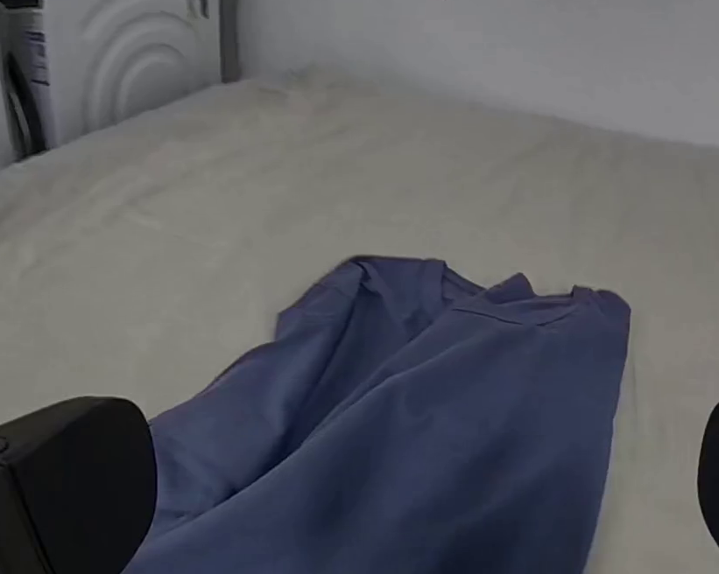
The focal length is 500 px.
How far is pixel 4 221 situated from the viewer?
56.3 cm

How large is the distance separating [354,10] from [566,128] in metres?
0.637

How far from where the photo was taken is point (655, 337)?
40.4 cm

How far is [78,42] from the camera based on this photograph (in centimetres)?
83.7

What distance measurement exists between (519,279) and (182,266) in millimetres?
338

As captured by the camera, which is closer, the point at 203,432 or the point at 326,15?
the point at 203,432

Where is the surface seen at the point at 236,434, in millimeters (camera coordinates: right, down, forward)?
(-81, 99, 320)

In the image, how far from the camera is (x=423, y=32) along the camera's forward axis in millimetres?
1087

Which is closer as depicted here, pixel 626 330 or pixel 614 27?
pixel 626 330

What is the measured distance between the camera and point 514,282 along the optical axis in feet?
1.459

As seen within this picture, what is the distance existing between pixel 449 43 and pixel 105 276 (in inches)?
37.58

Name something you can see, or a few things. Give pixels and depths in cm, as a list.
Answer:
- shirt (385, 464): 30.2 cm

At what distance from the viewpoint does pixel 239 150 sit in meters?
0.766

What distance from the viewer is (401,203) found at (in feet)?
2.038

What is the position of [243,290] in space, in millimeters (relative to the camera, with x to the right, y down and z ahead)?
(-111, 7, 475)

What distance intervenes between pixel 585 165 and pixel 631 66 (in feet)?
1.316

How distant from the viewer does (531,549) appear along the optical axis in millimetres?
250

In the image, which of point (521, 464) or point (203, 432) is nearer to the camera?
point (521, 464)
